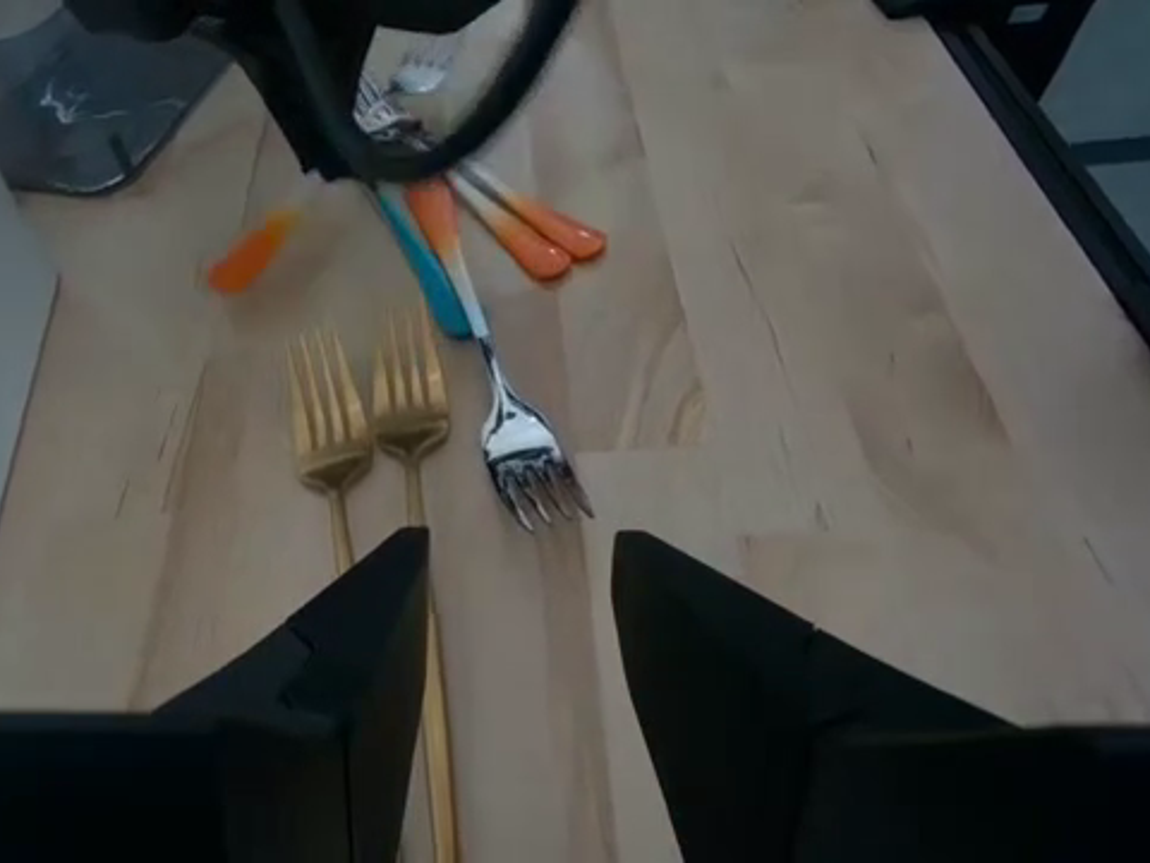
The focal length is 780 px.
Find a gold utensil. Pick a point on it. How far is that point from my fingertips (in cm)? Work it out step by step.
Where the fingertips would meet: pixel (535, 574), depth: about 11.0 cm
Gold utensil: pixel (331, 439), depth: about 27.6 cm
Ahead = object depth - fingertip depth = 27.6 - 11.0 = 16.6 cm
Right of the fingertips: about -5.7 cm
Down from the fingertips: about -1.8 cm
Distance = sqrt(ahead^2 + right^2 + down^2) = sqrt(16.6^2 + (-5.7)^2 + (-1.8)^2) = 17.6 cm
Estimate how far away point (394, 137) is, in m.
0.372
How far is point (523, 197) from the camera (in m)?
0.338
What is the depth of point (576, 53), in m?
0.401
